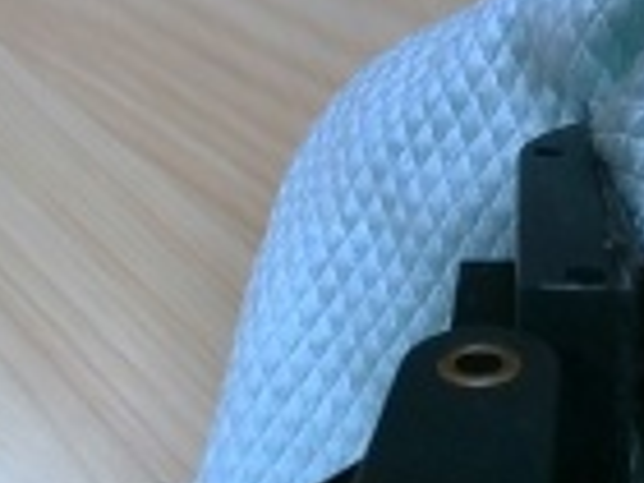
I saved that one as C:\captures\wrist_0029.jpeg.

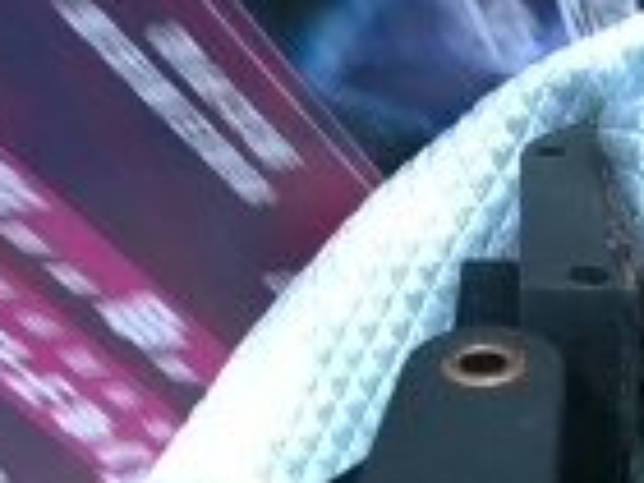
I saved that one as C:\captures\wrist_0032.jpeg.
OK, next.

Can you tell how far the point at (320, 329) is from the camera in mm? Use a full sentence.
The distance between the camera and the point at (320, 329) comes out to 100 mm.
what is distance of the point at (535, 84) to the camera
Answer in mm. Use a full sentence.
The point at (535, 84) is at a depth of 111 mm.
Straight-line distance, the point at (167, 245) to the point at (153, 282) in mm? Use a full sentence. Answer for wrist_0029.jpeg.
A straight line from the point at (167, 245) to the point at (153, 282) would be 6 mm long.
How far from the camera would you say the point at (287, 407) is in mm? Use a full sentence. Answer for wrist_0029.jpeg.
The camera sees the point at (287, 407) at a depth of 106 mm.
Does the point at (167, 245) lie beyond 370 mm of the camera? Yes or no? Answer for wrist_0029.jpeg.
no
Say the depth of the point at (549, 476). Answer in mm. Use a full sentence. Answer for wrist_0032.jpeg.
The range from the camera to the point at (549, 476) is 58 mm.
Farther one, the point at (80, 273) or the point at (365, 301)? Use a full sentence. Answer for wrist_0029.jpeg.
Of the point at (80, 273) and the point at (365, 301), the more distant from the viewpoint is the point at (80, 273).
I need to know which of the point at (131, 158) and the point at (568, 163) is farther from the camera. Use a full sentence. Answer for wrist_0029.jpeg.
From the camera's viewpoint, the farther of the point at (131, 158) and the point at (568, 163) is the point at (131, 158).
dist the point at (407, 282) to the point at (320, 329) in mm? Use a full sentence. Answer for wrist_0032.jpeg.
A string stretched from the point at (407, 282) to the point at (320, 329) would measure 9 mm.
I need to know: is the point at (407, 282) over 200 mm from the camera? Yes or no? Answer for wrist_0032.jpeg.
no
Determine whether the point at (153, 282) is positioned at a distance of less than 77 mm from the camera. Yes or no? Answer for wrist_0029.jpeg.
no
